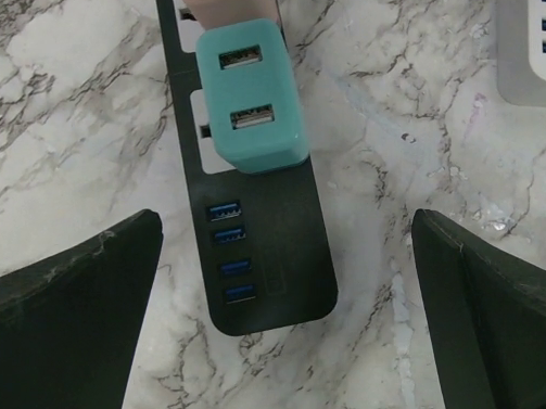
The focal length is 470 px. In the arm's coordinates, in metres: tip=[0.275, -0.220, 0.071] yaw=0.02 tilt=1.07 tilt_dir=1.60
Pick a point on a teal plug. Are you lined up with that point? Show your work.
Teal plug: at (249, 98)
Going straight down, the gripper lands at: (293, 226)
Gap right in the image ≈ -0.009 m
Gap up in the image ≈ 0.033 m
Image right, in the arm's axes = (cos(yaw), sin(yaw)) = (cos(0.02), sin(0.02)) = (1.000, 0.020)
Image up, in the arm's axes = (-sin(yaw), cos(yaw)) = (-0.020, 1.000)
Move = gap right × image right + gap up × image up = -0.009 × (1.000, 0.020) + 0.033 × (-0.020, 1.000) = (-0.010, 0.033) m
New position = tip + move = (0.275, -0.220) + (-0.010, 0.033) = (0.265, -0.187) m
Length of the move = √((-0.010)² + 0.033²) = 0.034 m
Lined up (within 0.02 m)? 0.034 ≥ 0.02, so no
